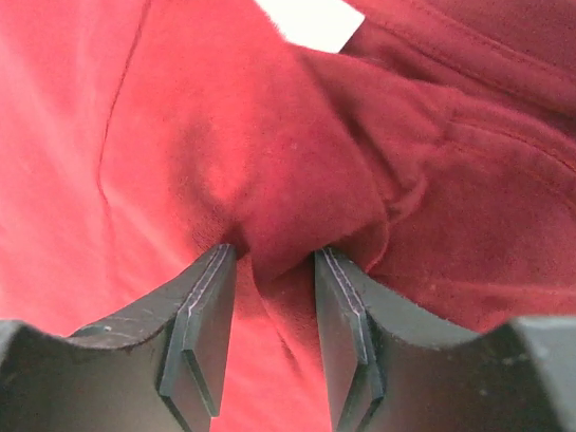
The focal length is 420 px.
[request] Which half of the frame is the better place to drop a tool that must not touch the part of the cloth near (142, 124), right or left?
[reply] right
[request] Facing the lens head-on, would the cloth near (142, 124) be off to your left or right?
[reply] right
